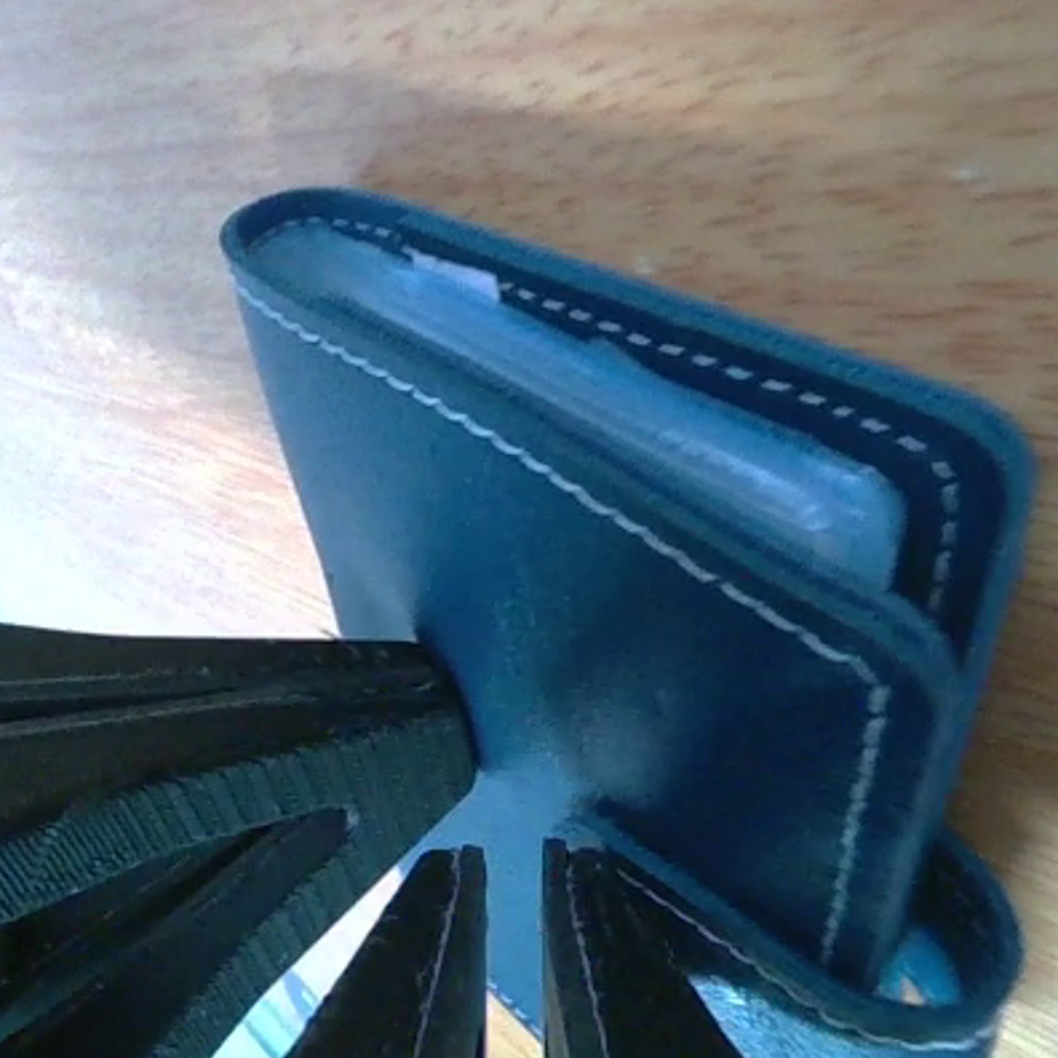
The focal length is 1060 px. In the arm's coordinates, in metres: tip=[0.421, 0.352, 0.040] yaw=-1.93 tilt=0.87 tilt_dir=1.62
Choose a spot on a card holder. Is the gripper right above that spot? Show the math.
Card holder: pixel (703, 549)
Going straight down, the gripper lands at: (591, 835)
Error right in the image ≈ 0.008 m
Error up in the image ≈ 0.044 m
Image right, in the arm's axes = (cos(yaw), sin(yaw)) = (cos(-1.93), sin(-1.93)) = (-0.352, -0.936)
Image up, in the arm's axes = (-sin(yaw), cos(yaw)) = (0.936, -0.352)
Move = error right × image right + error up × image up = 0.008 × (-0.352, -0.936) + 0.044 × (0.936, -0.352) = (0.038, -0.023) m
Goal = tip + move = (0.421, 0.352) + (0.038, -0.023) = (0.459, 0.329) m
Distance to move = √(0.038² + (-0.023)²) = 0.044 m
Lined up (within 0.02 m)? 0.044 ≥ 0.02, so no
